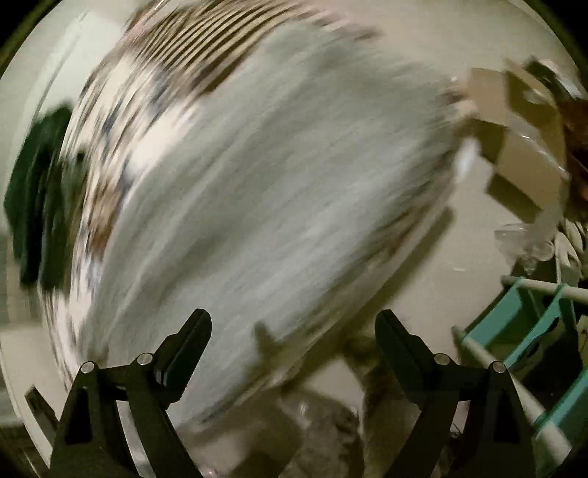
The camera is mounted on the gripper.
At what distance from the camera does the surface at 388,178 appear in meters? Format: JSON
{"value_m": 0.141}

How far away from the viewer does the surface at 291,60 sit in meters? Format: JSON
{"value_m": 0.161}

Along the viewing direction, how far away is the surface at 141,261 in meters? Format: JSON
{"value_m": 0.207}

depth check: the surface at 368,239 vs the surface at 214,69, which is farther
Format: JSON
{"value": "surface at 214,69"}

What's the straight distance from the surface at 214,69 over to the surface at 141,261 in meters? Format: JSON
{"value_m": 0.224}

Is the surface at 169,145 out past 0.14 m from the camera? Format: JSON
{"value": true}

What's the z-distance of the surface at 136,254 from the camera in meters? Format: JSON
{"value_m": 0.211}

